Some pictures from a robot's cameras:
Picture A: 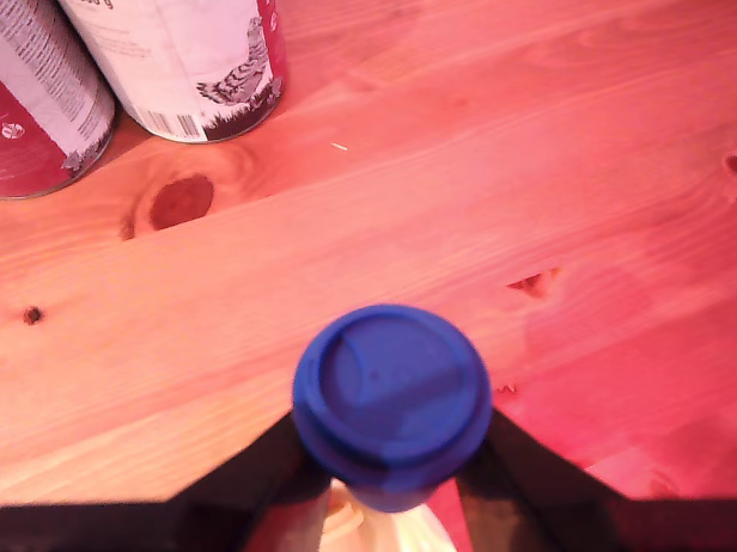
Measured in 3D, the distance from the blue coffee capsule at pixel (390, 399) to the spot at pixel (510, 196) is 22 centimeters.
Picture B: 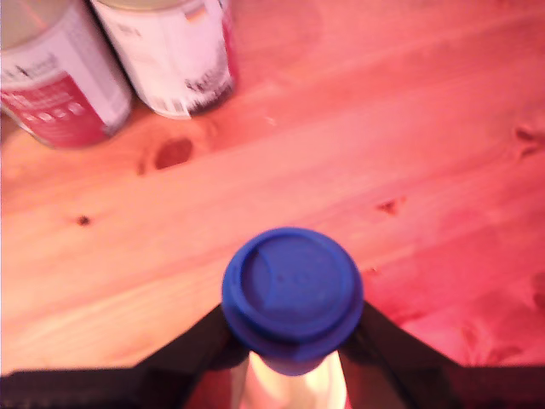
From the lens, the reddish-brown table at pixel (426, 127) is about 34 centimeters away.
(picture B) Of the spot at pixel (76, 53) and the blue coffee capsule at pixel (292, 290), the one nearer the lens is the blue coffee capsule at pixel (292, 290).
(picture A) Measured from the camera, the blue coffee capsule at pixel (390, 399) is 9 centimeters away.
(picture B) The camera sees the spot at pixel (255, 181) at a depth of 32 centimeters.
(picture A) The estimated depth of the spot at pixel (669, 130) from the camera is 31 centimeters.
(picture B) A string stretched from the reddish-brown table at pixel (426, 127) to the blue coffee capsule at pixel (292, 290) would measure 30 centimeters.
